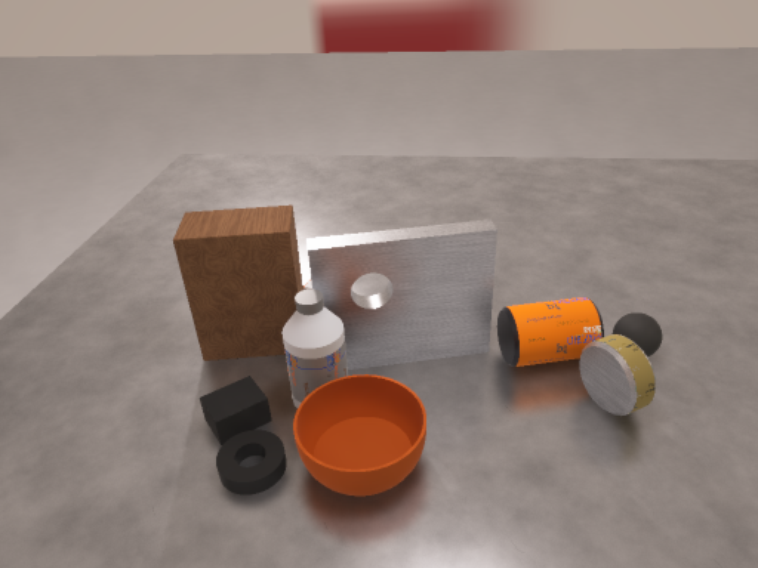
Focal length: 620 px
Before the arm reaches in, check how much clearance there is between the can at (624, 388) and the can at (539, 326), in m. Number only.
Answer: 0.014
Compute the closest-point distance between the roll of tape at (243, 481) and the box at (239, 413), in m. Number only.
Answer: 0.013
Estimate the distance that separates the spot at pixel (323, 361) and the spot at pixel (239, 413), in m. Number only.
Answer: 0.108
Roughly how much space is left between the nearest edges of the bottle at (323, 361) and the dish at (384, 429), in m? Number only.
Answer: 0.005
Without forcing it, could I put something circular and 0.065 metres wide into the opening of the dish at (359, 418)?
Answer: Yes
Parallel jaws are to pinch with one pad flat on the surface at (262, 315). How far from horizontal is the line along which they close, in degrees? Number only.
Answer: 0
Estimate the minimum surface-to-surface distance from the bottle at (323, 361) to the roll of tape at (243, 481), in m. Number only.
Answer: 0.055
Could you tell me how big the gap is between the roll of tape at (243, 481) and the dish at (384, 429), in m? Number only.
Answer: 0.016
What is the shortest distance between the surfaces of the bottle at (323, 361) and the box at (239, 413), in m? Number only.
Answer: 0.033
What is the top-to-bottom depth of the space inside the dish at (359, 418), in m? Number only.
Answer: 0.050
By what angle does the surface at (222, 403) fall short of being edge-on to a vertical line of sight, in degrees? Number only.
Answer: 90
